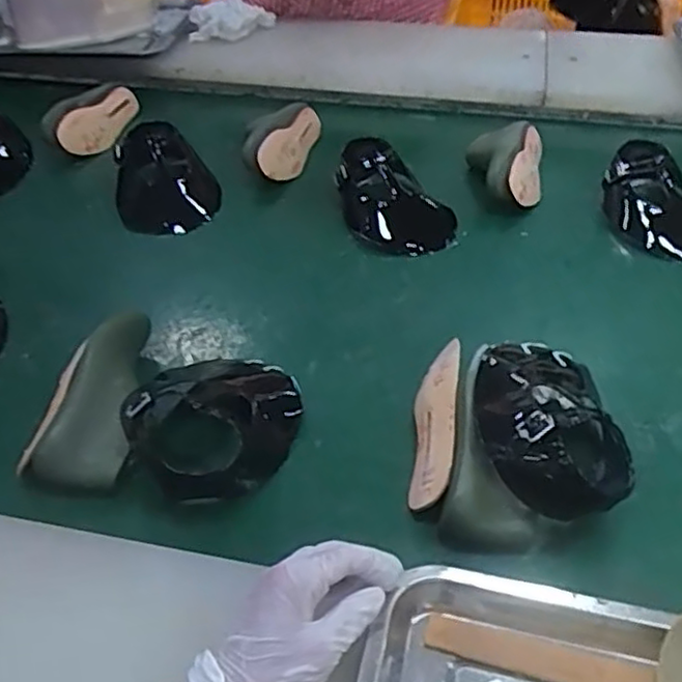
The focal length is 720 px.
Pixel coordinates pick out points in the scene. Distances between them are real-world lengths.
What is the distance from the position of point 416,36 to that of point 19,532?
114.6cm

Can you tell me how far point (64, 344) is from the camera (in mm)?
742

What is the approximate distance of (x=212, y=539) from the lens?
1.896 ft

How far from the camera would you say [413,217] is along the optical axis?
2.949ft

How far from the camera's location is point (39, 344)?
74.4 centimetres

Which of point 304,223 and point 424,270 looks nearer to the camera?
point 424,270

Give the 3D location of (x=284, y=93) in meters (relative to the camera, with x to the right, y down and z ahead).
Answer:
(-0.096, -0.421, 1.228)

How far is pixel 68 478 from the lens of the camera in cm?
60.0

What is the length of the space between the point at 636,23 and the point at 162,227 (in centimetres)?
100.5

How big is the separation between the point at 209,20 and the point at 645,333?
37.97 inches

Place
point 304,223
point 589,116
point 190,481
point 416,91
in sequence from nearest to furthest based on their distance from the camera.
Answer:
point 190,481 → point 304,223 → point 589,116 → point 416,91

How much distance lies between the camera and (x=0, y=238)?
91.5cm

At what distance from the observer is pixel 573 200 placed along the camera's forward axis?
3.109ft

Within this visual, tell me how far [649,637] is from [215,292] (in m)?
0.563

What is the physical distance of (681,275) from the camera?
822mm

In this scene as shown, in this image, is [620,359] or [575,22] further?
[575,22]

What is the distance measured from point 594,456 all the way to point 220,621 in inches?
13.51

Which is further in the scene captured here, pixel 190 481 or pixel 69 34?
pixel 69 34

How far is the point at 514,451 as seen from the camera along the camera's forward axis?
1.770 ft

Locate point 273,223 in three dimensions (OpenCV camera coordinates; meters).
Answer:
(-0.089, -0.154, 0.946)

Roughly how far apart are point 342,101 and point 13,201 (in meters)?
0.546

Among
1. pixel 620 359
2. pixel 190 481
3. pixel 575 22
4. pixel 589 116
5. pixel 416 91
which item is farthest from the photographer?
pixel 575 22

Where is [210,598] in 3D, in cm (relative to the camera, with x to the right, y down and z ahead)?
(-8.8, 17.5, 48.9)
